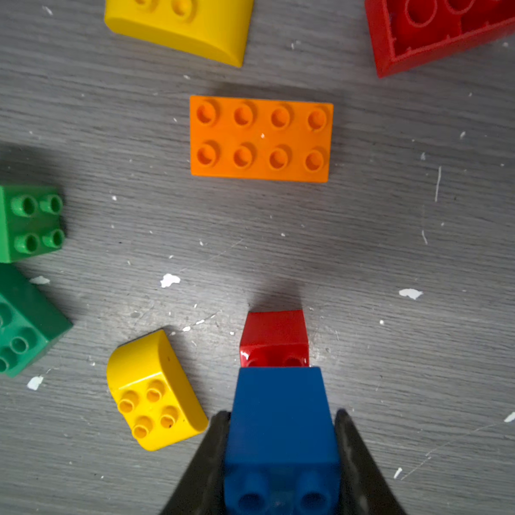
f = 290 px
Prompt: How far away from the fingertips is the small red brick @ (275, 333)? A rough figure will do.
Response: 5 centimetres

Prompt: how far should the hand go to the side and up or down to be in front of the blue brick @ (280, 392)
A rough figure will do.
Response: 0 centimetres left, 1 centimetre up

